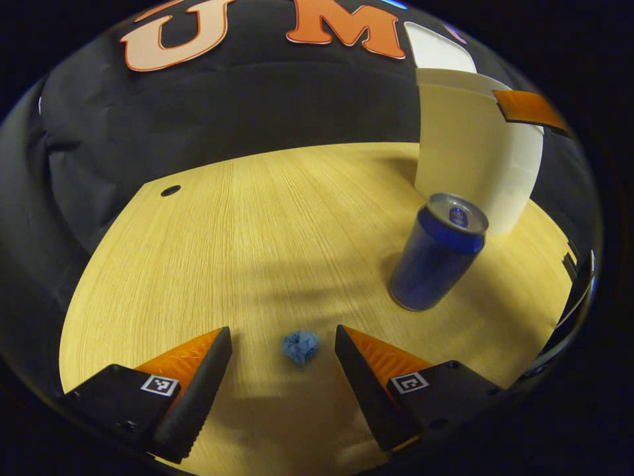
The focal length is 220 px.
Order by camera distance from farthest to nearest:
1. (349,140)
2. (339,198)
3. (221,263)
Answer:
1. (349,140)
2. (339,198)
3. (221,263)

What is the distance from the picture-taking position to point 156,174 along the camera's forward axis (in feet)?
1.33

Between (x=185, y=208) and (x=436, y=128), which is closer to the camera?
(x=436, y=128)

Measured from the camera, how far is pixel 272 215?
0.925 feet

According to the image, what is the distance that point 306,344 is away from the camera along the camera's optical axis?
14.1 cm

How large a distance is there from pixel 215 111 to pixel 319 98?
0.834 feet

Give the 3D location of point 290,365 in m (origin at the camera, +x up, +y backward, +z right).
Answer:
(-0.109, -0.133, -0.016)

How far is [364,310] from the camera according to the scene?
0.566ft

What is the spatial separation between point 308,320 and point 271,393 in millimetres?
76

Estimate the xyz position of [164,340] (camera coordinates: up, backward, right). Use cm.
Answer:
(-10.8, -13.5, -13.5)

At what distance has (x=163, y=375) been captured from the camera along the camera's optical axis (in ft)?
0.19

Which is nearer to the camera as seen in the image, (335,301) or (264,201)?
(335,301)

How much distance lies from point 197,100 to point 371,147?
46.9cm

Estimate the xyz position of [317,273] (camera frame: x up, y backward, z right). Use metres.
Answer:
(-0.039, -0.206, 0.002)

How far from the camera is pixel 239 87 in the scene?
341 millimetres

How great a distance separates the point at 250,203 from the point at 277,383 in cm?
27.5

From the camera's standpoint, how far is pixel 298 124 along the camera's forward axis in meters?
0.47

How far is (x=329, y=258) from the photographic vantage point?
22.1 centimetres

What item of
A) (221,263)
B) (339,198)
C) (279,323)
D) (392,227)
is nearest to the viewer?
(279,323)

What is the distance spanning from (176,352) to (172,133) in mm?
523

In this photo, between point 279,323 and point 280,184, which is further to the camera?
point 280,184

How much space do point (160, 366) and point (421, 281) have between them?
181mm

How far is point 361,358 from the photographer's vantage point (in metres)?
0.10
